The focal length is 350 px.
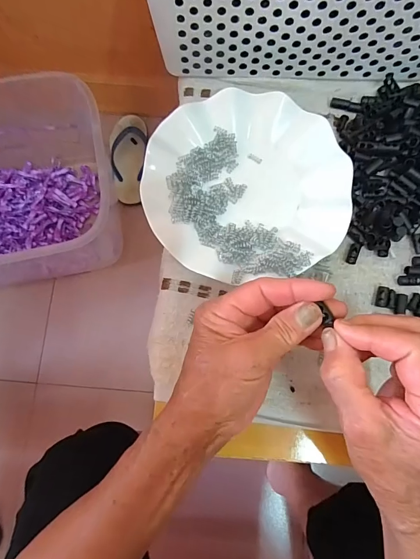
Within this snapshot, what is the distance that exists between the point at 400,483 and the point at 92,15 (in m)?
0.83

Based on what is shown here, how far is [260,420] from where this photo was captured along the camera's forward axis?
297 millimetres

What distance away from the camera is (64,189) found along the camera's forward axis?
2.734 ft

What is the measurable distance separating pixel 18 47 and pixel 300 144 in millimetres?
729

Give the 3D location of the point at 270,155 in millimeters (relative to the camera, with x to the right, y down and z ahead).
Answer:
(58, -120, 338)

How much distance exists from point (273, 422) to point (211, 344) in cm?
11.8

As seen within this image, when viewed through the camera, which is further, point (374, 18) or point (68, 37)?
point (68, 37)

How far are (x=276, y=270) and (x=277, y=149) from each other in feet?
0.41

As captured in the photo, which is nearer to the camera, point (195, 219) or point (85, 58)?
point (195, 219)

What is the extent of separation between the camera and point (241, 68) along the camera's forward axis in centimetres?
34.5

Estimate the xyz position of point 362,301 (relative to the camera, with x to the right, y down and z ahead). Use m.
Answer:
(0.137, 0.020, 0.313)

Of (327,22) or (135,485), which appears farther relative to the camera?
(327,22)

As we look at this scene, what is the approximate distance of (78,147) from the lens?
3.059ft

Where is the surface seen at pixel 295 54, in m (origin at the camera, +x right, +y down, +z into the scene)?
(0.079, -0.209, 0.325)

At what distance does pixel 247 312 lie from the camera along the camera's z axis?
0.783 feet

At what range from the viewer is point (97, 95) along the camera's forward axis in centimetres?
84.7

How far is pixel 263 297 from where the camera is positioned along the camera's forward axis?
23.6cm

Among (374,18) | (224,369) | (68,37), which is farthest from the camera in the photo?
(68,37)

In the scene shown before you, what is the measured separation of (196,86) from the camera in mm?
360

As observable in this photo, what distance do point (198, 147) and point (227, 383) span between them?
223 millimetres

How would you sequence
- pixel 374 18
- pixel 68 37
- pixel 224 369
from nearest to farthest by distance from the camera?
pixel 224 369
pixel 374 18
pixel 68 37

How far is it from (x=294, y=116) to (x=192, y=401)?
274 millimetres

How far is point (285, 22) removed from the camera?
292 mm
